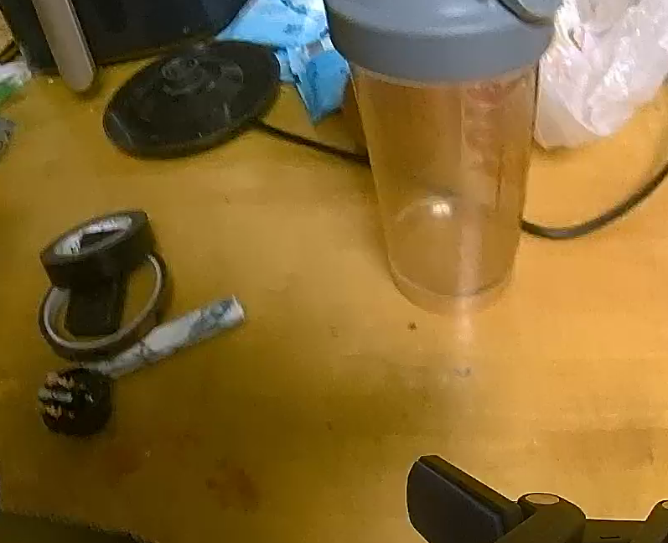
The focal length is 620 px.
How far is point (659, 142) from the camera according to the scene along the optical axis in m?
0.401

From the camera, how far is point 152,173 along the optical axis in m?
0.455

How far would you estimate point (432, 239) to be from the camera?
0.987 feet

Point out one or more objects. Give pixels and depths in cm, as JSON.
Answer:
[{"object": "small rolled wrapper", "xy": [183, 341], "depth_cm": 34.2}]

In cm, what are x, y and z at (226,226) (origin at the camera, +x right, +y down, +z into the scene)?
(-6.9, -2.9, 40.5)

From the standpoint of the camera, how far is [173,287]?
37.8 cm

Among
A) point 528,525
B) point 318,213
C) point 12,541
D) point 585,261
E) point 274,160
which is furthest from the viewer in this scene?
point 274,160

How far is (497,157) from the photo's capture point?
25.6 cm

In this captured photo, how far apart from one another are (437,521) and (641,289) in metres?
0.264

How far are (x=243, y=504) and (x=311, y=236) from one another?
0.172 metres

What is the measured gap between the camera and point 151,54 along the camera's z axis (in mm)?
562

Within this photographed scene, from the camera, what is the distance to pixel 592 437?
0.281 metres

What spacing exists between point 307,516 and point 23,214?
0.335 m

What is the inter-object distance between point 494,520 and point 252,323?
266 millimetres

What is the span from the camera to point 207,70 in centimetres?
48.8

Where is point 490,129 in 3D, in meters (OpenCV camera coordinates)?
(0.064, -0.056, 0.241)

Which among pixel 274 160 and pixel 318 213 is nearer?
pixel 318 213

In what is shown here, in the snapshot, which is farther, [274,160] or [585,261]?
[274,160]
